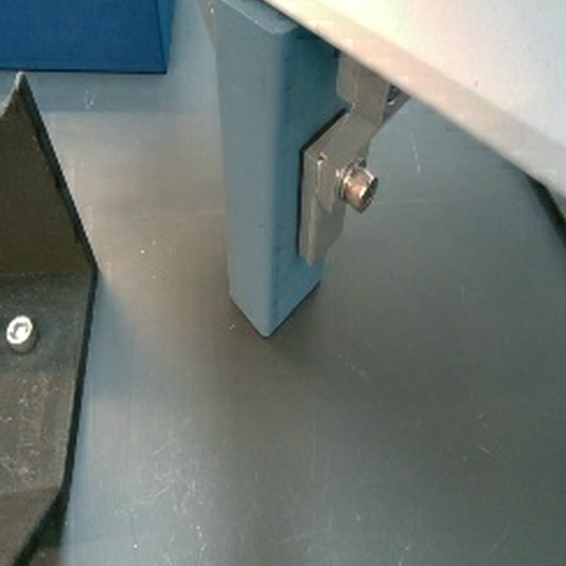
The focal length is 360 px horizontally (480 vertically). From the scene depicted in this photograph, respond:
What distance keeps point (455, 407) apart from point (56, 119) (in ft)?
0.804

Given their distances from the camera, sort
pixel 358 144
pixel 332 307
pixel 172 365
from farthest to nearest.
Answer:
pixel 332 307 > pixel 172 365 > pixel 358 144

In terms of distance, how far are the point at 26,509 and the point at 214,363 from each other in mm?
73

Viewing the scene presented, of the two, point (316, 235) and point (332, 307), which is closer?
point (316, 235)

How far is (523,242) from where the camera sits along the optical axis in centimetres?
20.5

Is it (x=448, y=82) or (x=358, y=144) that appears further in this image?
(x=358, y=144)

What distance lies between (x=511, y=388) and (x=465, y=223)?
74 mm

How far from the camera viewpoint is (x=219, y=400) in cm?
14.7

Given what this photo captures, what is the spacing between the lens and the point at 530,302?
187 mm

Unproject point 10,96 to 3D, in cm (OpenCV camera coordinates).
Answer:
(-8.4, -4.3, 10.7)

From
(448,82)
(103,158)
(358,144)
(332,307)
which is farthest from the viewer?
(103,158)

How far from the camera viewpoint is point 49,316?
0.148 meters

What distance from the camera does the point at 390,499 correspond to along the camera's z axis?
5.43 inches

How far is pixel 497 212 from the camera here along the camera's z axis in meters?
0.214

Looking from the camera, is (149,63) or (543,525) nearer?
(543,525)

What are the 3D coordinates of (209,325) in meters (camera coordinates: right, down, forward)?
(-0.033, 0.014, 0.162)

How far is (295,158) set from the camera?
114 millimetres

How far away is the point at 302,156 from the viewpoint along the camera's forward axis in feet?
0.381

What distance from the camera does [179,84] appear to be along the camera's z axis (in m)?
0.237

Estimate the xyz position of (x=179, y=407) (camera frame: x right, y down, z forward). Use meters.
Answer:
(-0.042, 0.038, 0.144)

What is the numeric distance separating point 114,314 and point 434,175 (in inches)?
7.46

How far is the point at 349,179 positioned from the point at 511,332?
0.390 feet

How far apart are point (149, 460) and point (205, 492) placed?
0.076 ft
